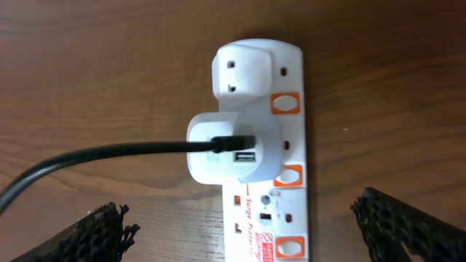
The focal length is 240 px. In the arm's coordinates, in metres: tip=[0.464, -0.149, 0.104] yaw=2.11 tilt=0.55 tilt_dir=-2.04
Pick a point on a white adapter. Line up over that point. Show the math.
White adapter: pixel (259, 173)
Spot straight below the gripper: (261, 185)
Error right in the image ≈ -0.001 m
Error up in the image ≈ 0.009 m
Image right, in the arm's axes = (cos(yaw), sin(yaw)) = (cos(2.11), sin(2.11)) = (-0.513, 0.858)
Image up, in the arm's axes = (-sin(yaw), cos(yaw)) = (-0.858, -0.513)
Move = error right × image right + error up × image up = -0.001 × (-0.513, 0.858) + 0.009 × (-0.858, -0.513) = (-0.007, -0.005) m
Goal = tip + move = (0.464, -0.149) + (-0.007, -0.005) = (0.457, -0.154) m
Distance to move = √((-0.007)² + (-0.005)²) = 0.009 m
Lined up to begin with (within 0.02 m)? 0.009 < 0.02, so yes
